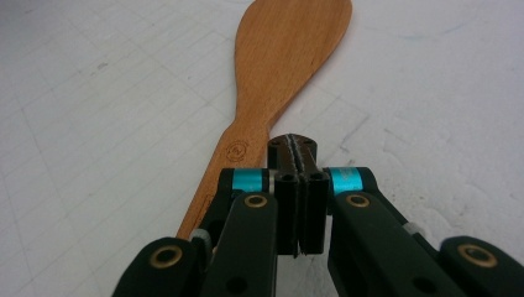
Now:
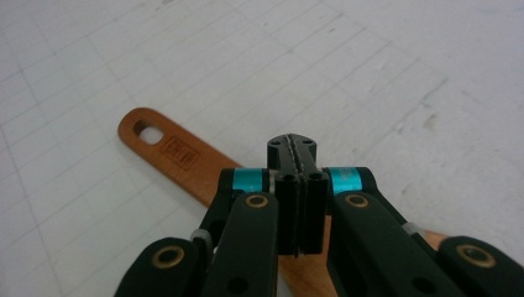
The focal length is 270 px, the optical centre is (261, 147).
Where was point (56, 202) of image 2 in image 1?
out of view
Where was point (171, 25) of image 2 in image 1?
[101, 89]
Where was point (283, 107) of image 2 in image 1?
[193, 166]
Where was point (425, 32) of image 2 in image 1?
[348, 67]
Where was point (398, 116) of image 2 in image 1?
hidden
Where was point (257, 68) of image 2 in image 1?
[174, 125]
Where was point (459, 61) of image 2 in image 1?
[382, 95]
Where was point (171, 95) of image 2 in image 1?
[86, 163]
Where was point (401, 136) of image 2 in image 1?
hidden
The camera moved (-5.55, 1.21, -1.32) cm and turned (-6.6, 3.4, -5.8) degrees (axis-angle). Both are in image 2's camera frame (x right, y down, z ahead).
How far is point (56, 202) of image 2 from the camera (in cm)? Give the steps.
In image 1: out of view, so can't triangulate
Depth by eye: about 13.6 cm
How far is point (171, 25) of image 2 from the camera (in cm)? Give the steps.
In image 1: (101, 89)
Lens distortion: small
Corrected for the turn = (101, 89) rotated by (6.6, -3.4, 5.8) degrees = (81, 34)
Disparity in x = 81 - 171 = -90 px
Pixels from centre = 81 - 261 = -180 px
Depth = (focal length * move right - pixels from centre * move ahead) / disparity = (270 * (-5.55) - (-180) * (-1.32)) / (-90) = (-1498.5 - 237.6) / (-90) = -1736.1 / (-90) = 19.3 cm
